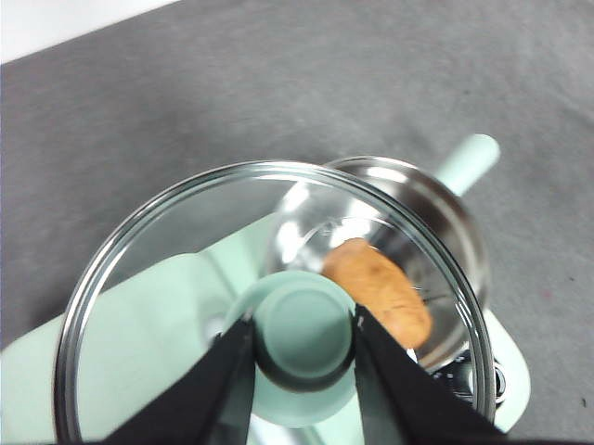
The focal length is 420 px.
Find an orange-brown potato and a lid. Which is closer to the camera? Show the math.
Orange-brown potato: pixel (374, 282), depth: about 26.5 cm
Lid: pixel (190, 263), depth: about 32.6 cm
Depths: 26.5 < 32.6
Closer to the camera: orange-brown potato
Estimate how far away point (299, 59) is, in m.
0.509
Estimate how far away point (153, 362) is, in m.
0.296
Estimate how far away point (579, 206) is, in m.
0.486
